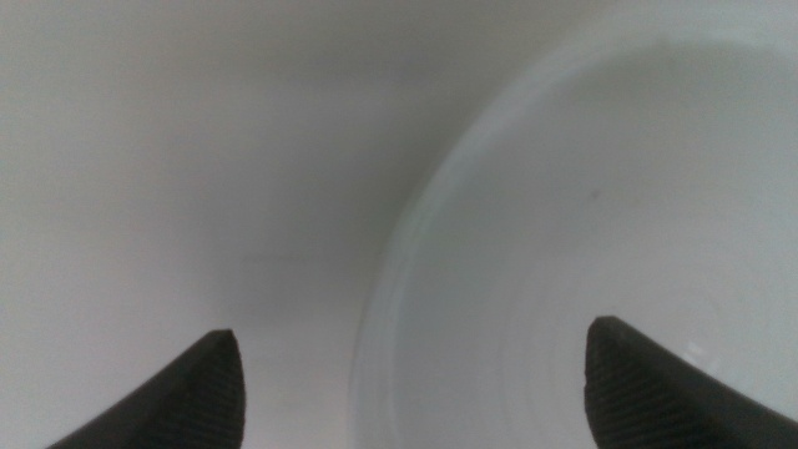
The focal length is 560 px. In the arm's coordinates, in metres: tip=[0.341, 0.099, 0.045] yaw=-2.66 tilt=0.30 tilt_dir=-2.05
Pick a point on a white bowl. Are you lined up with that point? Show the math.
White bowl: pixel (586, 250)
Spot straight below the gripper: (391, 330)
Offset right in the image ≈ 0.054 m
Offset up in the image ≈ 0.016 m
Image right, in the arm's axes = (cos(yaw), sin(yaw)) = (cos(-2.66), sin(-2.66)) = (-0.886, -0.463)
Image up, in the arm's axes = (-sin(yaw), cos(yaw)) = (0.463, -0.886)
Move = offset right × image right + offset up × image up = 0.054 × (-0.886, -0.463) + 0.016 × (0.463, -0.886) = (-0.040, -0.039) m
New position = tip + move = (0.341, 0.099) + (-0.040, -0.039) = (0.301, 0.060) m
Length of the move = √((-0.040)² + (-0.039)²) = 0.056 m
Lined up (within 0.02 m)? 0.056 ≥ 0.02, so no
